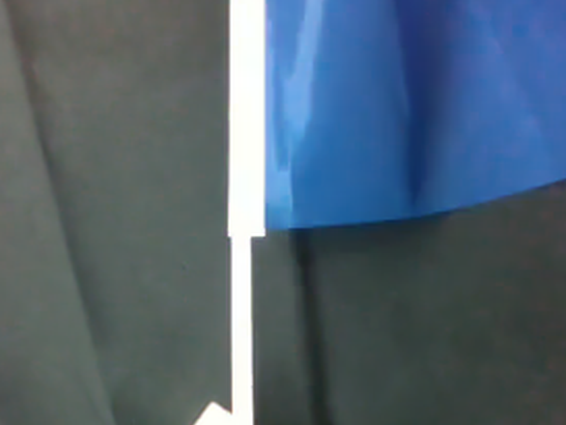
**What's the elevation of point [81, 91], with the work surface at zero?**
0.0 centimetres.

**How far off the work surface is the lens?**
28.8 centimetres.

